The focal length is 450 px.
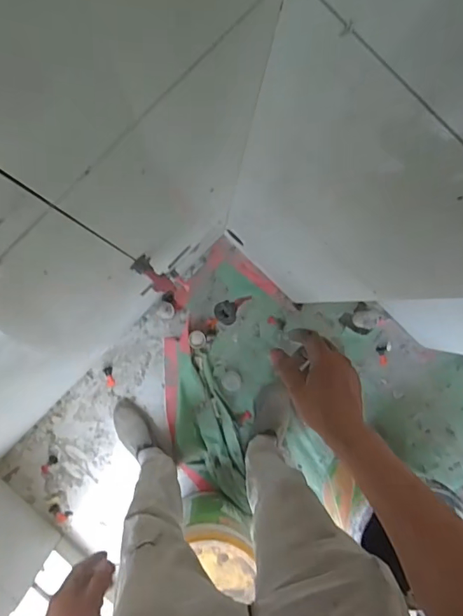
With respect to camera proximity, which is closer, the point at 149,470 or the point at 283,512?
the point at 283,512

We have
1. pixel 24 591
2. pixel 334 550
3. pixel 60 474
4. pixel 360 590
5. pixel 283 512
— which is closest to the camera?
pixel 360 590

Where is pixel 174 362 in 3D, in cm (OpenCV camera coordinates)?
(-17.9, 17.1, 140.7)

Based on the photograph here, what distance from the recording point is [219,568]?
3.642 ft

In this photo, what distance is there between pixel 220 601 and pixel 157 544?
0.195 metres

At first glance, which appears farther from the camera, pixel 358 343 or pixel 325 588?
pixel 358 343

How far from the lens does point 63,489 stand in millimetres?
1395

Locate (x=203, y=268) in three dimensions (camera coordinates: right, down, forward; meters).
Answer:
(-0.090, -0.126, 1.417)

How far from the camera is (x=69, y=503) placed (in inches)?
55.22

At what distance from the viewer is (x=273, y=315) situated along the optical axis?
1428 mm

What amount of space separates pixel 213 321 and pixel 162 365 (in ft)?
0.699

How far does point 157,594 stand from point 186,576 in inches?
2.22

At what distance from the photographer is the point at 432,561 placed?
0.410 m

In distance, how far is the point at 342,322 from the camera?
1435mm

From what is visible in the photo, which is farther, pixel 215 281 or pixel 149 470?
pixel 215 281

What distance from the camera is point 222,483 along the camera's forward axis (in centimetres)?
138.0

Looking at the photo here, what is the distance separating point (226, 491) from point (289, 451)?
0.235m

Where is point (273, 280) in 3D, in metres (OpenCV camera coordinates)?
(0.132, -0.088, 1.419)

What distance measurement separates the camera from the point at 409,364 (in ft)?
4.759

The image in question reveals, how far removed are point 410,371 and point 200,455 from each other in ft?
2.383

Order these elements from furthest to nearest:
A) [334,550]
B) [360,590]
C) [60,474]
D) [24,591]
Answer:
[60,474] → [24,591] → [334,550] → [360,590]

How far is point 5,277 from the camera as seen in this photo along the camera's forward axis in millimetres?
1336

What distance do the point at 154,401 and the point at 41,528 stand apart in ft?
1.659
